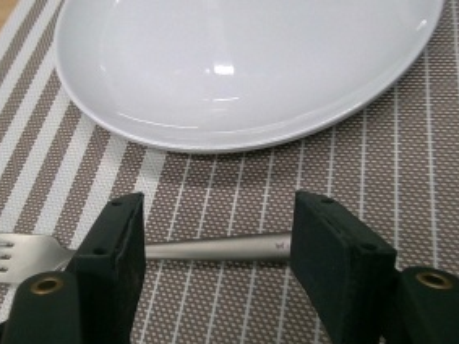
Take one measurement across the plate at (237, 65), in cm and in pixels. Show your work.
Actual span ≈ 16.1 cm
Opposite edges: (59, 76), (401, 76)
Apparent span = 401 − 59 = 342 px
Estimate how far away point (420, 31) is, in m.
0.151
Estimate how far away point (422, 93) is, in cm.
15.9
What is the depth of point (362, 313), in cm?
7.1
